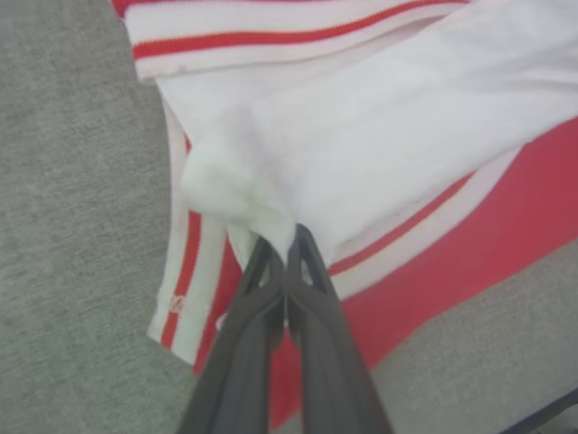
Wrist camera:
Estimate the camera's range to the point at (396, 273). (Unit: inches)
5.2 inches
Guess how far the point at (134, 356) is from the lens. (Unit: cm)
12.5 centimetres
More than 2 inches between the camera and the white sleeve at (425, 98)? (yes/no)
yes
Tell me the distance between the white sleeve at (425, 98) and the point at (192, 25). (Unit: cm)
8.0 centimetres
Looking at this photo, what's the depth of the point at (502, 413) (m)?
0.148 metres
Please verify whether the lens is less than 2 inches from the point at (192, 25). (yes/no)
no
